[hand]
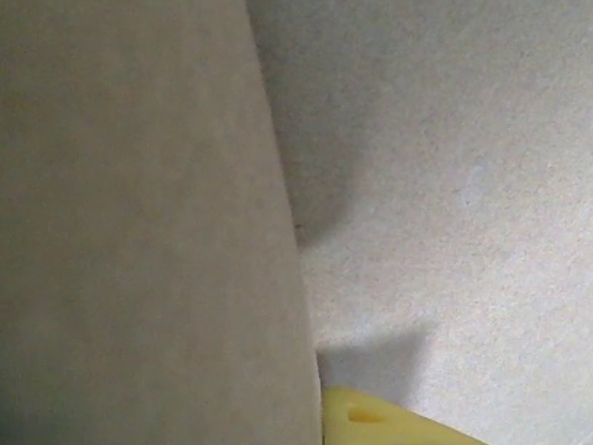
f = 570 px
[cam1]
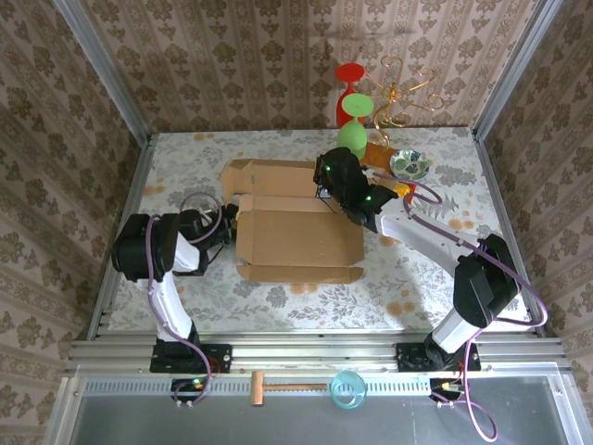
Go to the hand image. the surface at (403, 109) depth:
7 cm
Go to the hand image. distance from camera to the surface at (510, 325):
13 cm
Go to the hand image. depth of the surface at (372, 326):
10 cm
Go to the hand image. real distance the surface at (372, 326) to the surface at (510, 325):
5 cm
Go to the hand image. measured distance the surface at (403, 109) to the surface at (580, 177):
6 cm
